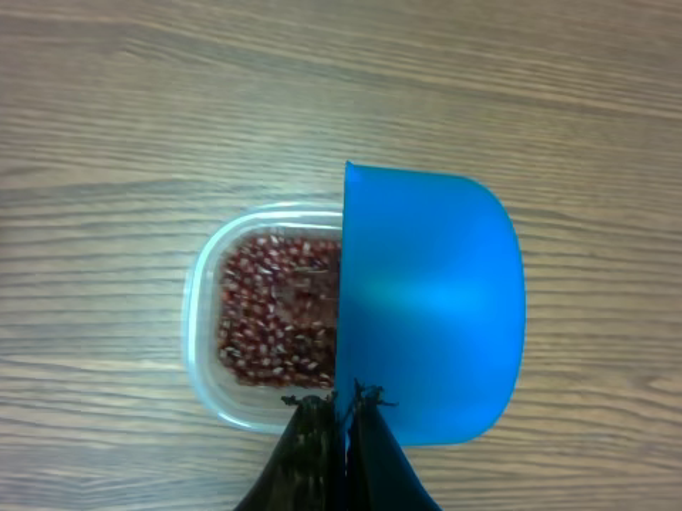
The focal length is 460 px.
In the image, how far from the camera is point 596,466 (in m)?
0.330

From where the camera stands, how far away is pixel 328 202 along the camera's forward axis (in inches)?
12.37

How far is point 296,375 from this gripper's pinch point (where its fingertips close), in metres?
0.183

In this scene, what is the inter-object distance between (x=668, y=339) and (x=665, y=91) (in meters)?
0.194

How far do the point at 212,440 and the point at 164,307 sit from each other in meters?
0.091

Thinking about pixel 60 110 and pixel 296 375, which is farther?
pixel 60 110

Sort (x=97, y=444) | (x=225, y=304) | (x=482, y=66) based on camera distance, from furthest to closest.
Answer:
(x=482, y=66) > (x=97, y=444) > (x=225, y=304)

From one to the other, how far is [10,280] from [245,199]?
0.495 feet

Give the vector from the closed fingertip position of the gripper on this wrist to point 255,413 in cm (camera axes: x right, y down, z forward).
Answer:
(-4.5, 4.5, 13.8)

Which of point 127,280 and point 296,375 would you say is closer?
point 296,375

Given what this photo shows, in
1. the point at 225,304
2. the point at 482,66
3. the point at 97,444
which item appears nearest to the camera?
the point at 225,304

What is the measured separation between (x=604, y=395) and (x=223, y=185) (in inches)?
12.24

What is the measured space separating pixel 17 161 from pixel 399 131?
9.75 inches

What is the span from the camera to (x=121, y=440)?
0.289m

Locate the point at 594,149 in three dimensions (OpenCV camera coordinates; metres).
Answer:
(0.192, -0.080, 0.343)

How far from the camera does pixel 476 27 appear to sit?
33.5cm

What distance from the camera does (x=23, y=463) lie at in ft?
0.922

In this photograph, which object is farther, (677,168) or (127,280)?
(677,168)

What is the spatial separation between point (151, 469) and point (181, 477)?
0.019 meters

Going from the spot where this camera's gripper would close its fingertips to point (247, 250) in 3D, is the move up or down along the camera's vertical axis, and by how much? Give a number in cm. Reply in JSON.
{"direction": "up", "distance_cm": 3.7}

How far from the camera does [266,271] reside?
26.7cm

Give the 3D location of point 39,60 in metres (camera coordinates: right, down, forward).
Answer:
(-0.192, -0.125, 0.294)

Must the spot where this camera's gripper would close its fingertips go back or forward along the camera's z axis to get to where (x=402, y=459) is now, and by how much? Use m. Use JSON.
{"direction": "back", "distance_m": 0.028}

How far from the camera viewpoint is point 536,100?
33.8cm

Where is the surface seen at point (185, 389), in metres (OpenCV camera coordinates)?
(-0.099, 0.086, 0.296)

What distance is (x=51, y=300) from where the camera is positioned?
28.8 centimetres

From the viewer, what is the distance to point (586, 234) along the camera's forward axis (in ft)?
1.111
